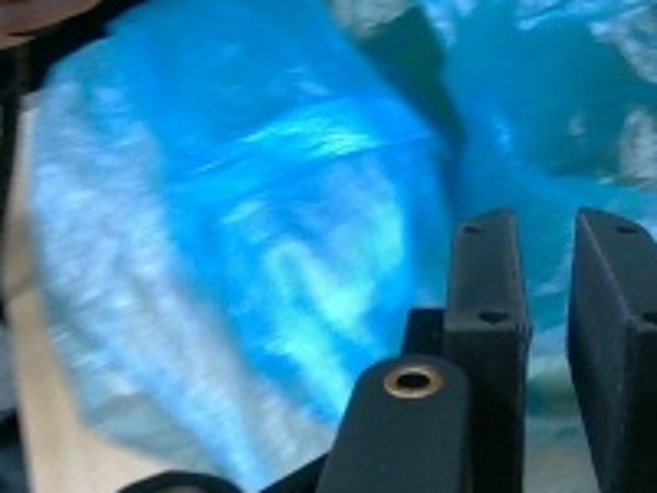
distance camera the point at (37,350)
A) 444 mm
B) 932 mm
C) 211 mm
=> A
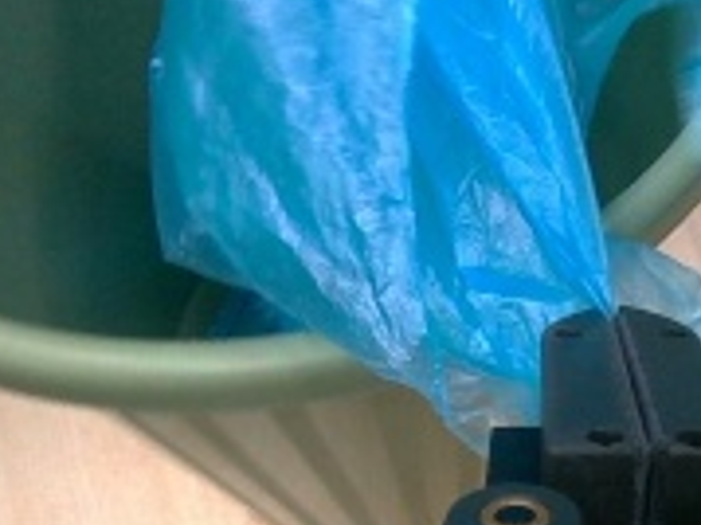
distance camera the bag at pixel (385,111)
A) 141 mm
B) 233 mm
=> A
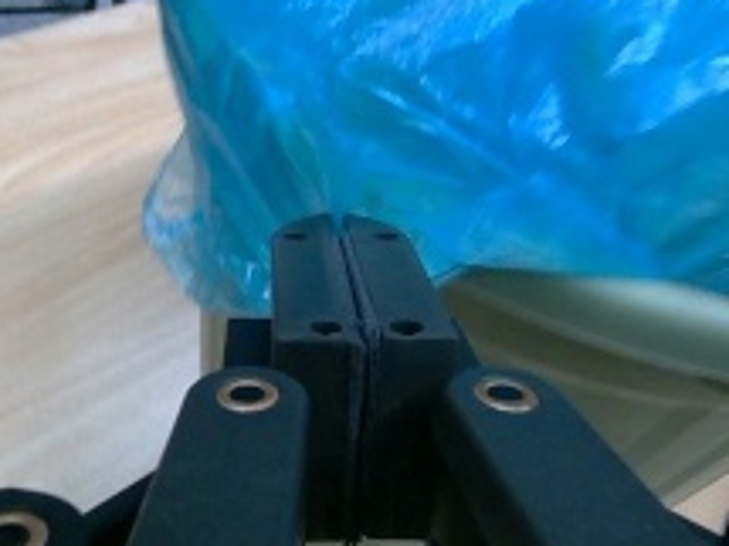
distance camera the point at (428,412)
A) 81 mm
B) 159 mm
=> A
